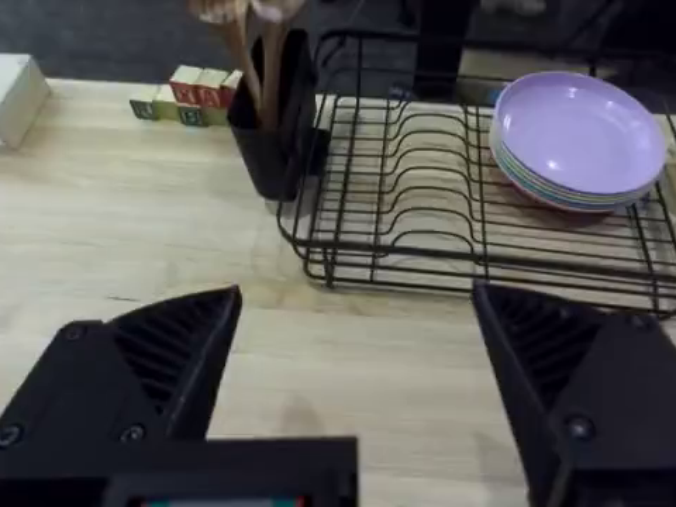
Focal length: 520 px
From the point at (157,257), how far is the rack @ (499,211) (centimetres)? Answer: 36
What is the depth value of the rack @ (499,211) (centimetres)? Answer: 55
How far off is the point at (457,458) from whoever took this picture (centimetres)? Answer: 41
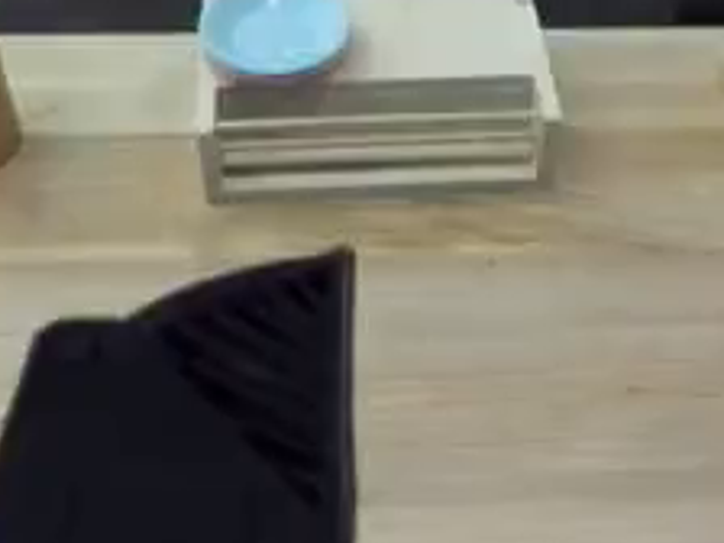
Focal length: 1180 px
From the point at (515,130), how far is the pale-blue dish @ (276,27) (centimetres)? Answer: 14
What is the depth value of the pale-blue dish @ (276,27) (centimetres)? Answer: 62
How far off is the point at (117,24) from whoever took this picture (centimetres)? Answer: 211
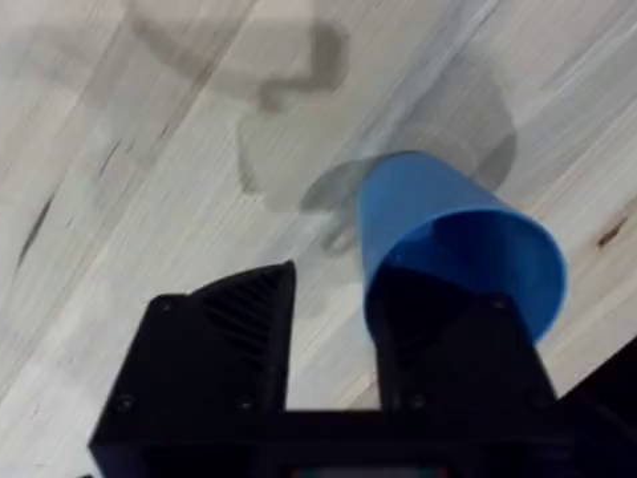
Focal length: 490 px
From the point at (343,335), how far is the point at (47,235) (centimetres)? Answer: 18
What is the depth value of the point at (94,89) (centimetres)? Answer: 24
How far off is the point at (373,223) from whoever took this picture (centimetres)? Answer: 21
